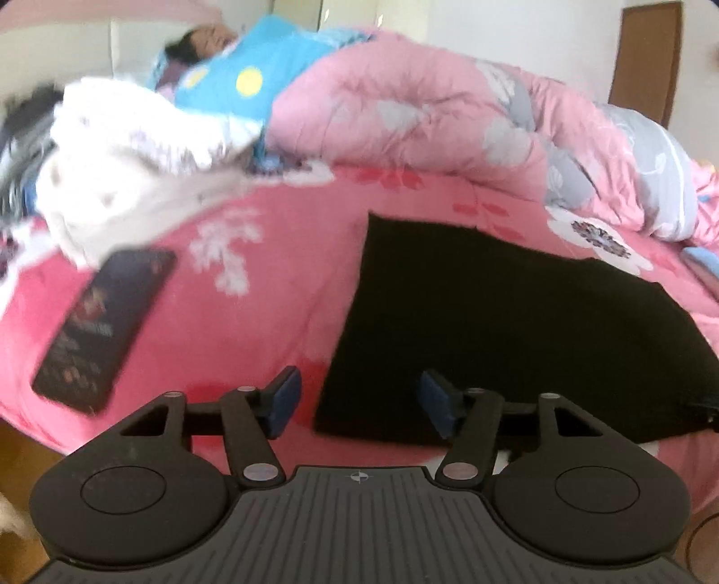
[request] The dark rectangular phone at pixel column 105, row 326 and pixel column 199, row 102: which of them is farther from the lens? Answer in JSON.
[reply] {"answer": "pixel column 199, row 102"}
[request] Which has the larger depth value, pixel column 339, row 316 or pixel column 547, row 139? Answer in JSON.
[reply] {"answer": "pixel column 547, row 139"}
[request] Distance of pixel column 338, row 288 from the lens (inches)? Answer in JSON.
[reply] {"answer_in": 10.3}
[request] depth from camera for pixel column 526, row 195
(Unit: inches) Answer in JSON.
[reply] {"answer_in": 22.2}
[request] depth from camera for pixel column 264, row 364
(Unit: inches) Answer in JSON.
[reply] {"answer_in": 7.6}
[request] If I'm looking through this camera, how far away is pixel column 108, row 127 (inches)? Answer in JSON.
[reply] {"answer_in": 11.7}
